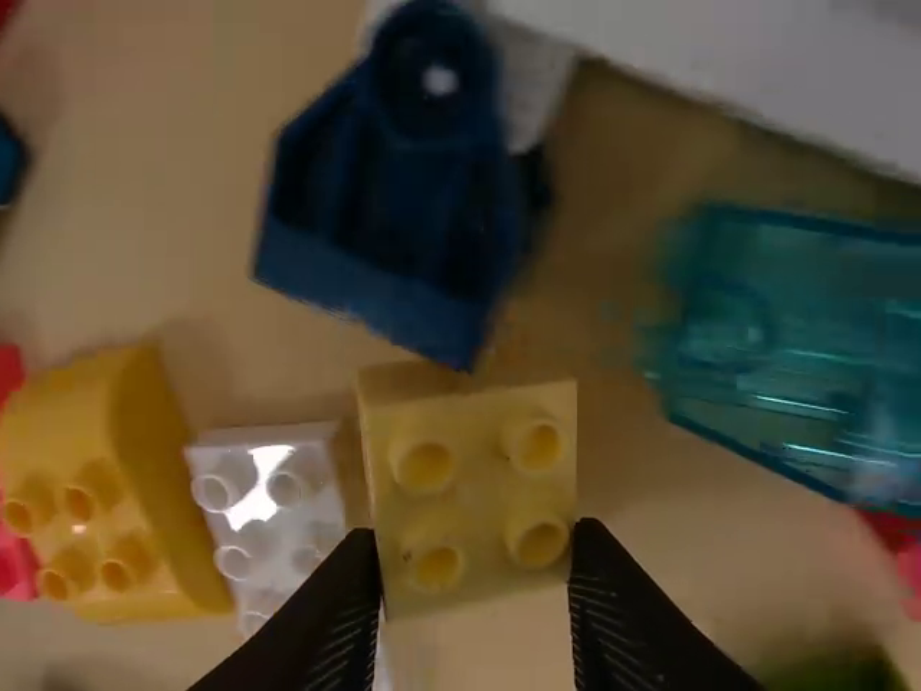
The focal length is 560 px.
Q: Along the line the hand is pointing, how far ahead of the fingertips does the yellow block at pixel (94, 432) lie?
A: Along the tool axis, the yellow block at pixel (94, 432) sits beyond the tool tip by 0.020 metres.
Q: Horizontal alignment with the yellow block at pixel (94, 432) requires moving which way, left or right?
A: The lateral correction needed for the yellow block at pixel (94, 432) is to the left.
